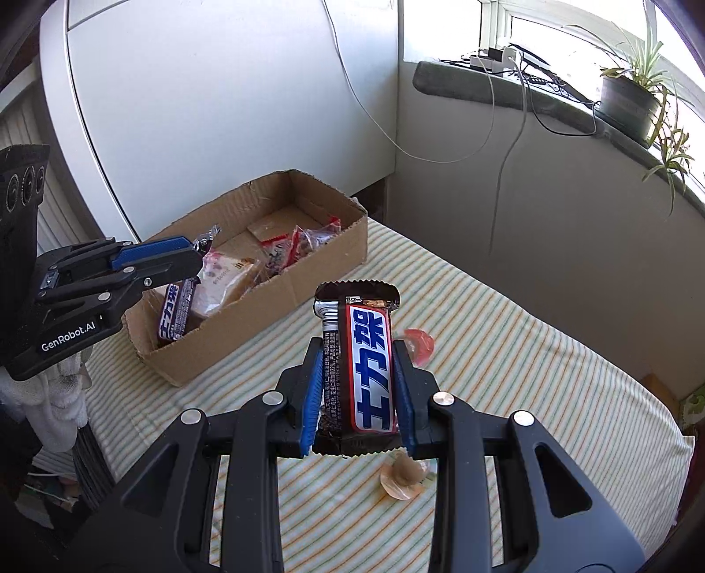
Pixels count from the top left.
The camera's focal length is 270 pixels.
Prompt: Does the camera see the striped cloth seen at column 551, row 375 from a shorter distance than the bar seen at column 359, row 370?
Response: No.

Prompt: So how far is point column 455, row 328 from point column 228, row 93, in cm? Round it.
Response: About 42 cm.

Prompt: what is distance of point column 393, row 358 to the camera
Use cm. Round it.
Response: About 10 cm.

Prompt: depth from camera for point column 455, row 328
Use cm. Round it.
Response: About 25 cm.

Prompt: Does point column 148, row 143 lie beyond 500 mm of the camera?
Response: No.

